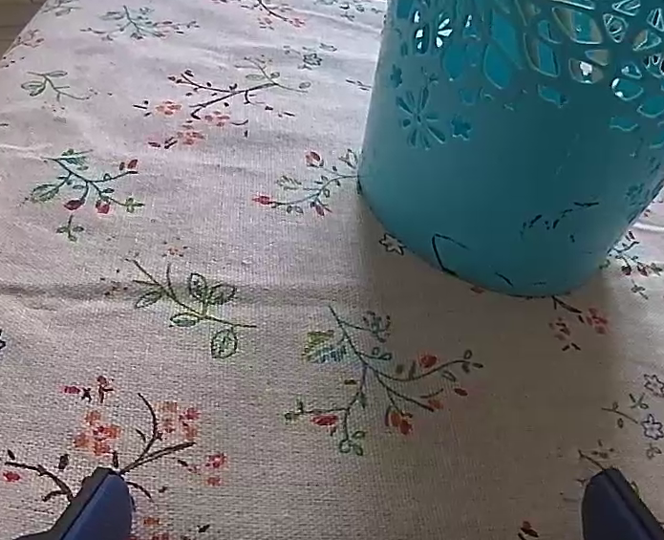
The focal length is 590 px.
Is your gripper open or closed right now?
My gripper is open, with its two fingertips far apart.

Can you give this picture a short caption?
Teal basket on a floral cloth

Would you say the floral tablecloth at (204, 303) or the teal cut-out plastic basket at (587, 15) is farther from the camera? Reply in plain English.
The floral tablecloth is further away.

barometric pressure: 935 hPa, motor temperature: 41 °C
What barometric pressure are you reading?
935 hPa

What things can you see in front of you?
I can see a teal container with cut-out patterns, a pale cloth printed with flowers and leafy sprigs, and my two dark gripper fingertips.

